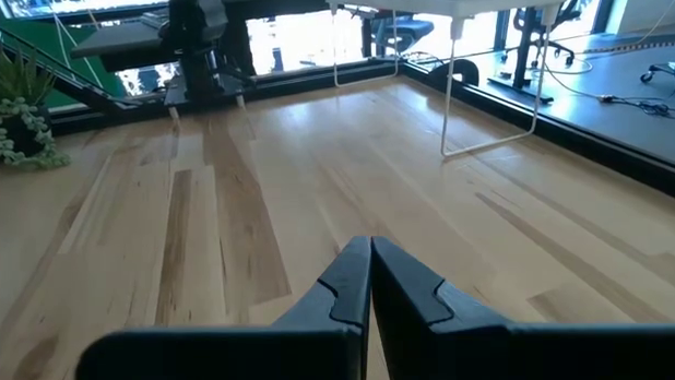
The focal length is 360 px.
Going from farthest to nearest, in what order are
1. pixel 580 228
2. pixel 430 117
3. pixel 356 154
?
pixel 430 117 → pixel 356 154 → pixel 580 228

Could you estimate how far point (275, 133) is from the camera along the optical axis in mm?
484

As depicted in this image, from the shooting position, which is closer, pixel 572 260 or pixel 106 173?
pixel 572 260

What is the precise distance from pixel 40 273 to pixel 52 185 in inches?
6.81

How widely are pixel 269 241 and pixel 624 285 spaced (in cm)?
24.6

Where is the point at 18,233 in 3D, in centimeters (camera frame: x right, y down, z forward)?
(-29.4, 4.0, 32.7)

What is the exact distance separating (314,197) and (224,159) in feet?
0.484

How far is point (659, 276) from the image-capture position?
22.5 cm

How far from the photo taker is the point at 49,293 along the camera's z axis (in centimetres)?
25.7

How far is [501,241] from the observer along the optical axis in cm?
26.5

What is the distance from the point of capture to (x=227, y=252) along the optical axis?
28.1cm

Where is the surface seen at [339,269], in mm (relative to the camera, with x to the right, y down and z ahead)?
(0, 18, 81)

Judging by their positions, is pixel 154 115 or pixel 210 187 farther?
pixel 154 115

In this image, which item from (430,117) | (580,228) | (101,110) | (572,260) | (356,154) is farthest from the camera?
(101,110)

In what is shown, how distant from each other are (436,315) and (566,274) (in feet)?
0.726

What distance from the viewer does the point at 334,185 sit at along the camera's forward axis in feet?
1.166

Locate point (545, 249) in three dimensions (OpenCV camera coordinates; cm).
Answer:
(15.0, 4.3, 25.5)

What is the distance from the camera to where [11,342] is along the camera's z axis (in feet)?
0.732

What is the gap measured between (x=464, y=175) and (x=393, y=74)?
392mm

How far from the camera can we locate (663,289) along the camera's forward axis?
0.217 meters

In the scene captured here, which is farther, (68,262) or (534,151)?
(534,151)

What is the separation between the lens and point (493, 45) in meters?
3.586

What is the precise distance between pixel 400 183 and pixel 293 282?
15.2 cm
